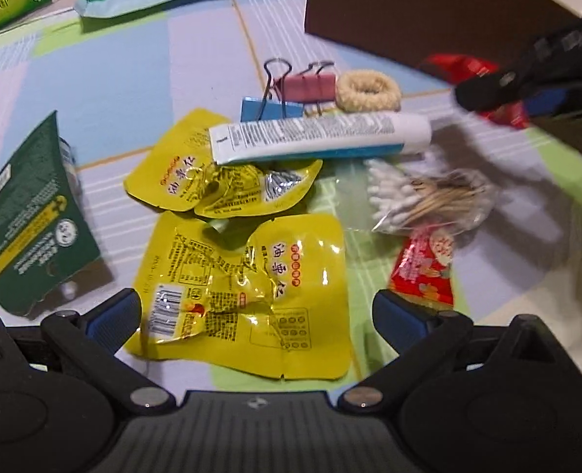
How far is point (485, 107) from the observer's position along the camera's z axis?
0.17m

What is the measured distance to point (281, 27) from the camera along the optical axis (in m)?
0.29

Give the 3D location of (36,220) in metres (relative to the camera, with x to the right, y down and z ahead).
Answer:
(-0.140, -0.006, 0.166)

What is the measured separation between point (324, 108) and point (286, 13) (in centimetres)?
13.5

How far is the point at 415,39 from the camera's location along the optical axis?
25.7 centimetres

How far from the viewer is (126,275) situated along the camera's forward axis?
185 millimetres

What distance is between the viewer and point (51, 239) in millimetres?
161

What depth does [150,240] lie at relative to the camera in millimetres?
186

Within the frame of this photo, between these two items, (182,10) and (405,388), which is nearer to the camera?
(405,388)

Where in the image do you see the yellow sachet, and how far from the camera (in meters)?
(249, 294), 0.167 meters

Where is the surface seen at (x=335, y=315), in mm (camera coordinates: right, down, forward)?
(21, 36, 165)

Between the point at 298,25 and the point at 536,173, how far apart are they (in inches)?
9.76

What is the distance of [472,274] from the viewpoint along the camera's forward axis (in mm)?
204

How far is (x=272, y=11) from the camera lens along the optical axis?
30.5 centimetres

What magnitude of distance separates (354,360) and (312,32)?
266 mm

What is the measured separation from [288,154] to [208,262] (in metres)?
0.07

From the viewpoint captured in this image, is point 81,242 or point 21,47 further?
point 21,47

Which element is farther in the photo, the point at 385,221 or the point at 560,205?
the point at 560,205
